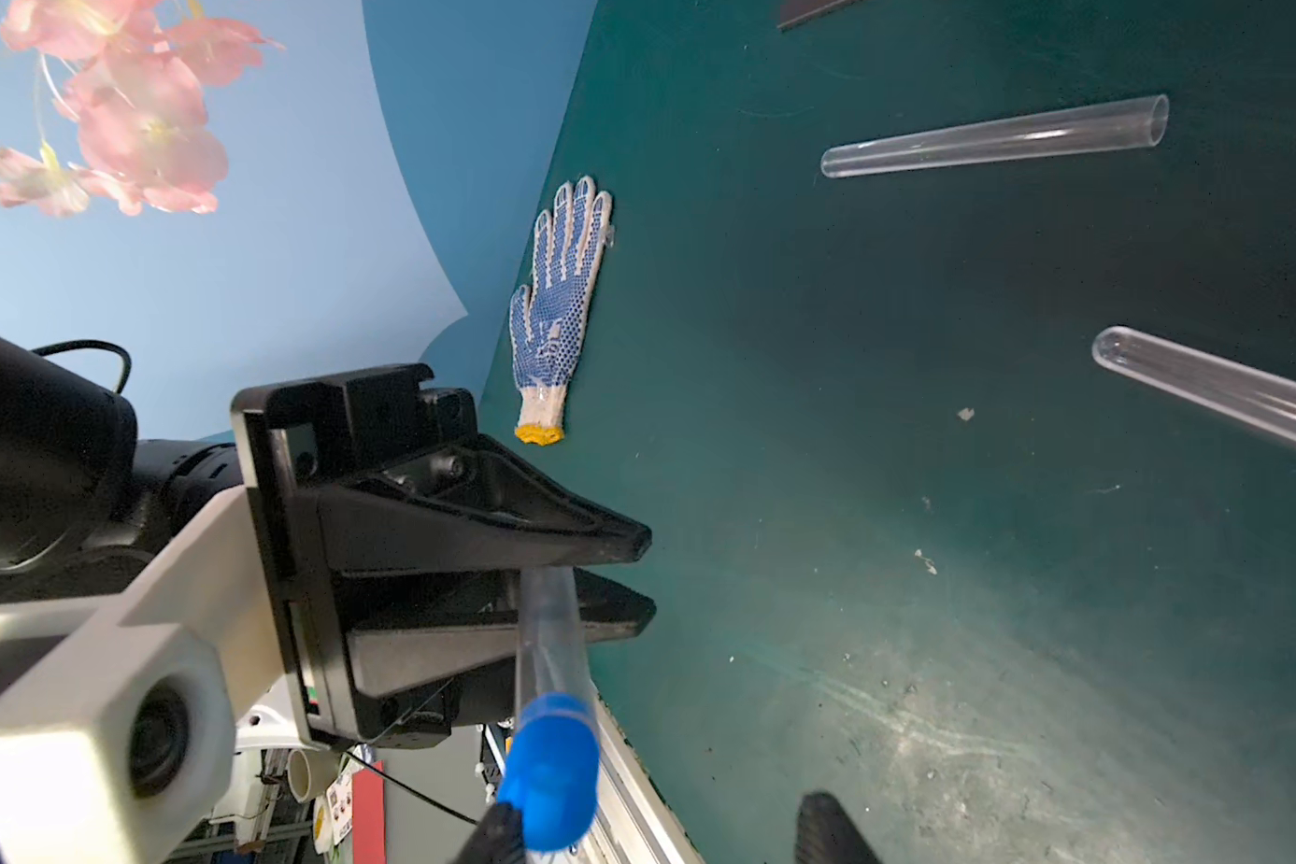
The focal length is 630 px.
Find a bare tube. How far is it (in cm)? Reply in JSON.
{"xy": [1122, 125], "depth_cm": 23.2}
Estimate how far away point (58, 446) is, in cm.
17.0
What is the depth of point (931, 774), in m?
0.254
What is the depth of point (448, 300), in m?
0.677
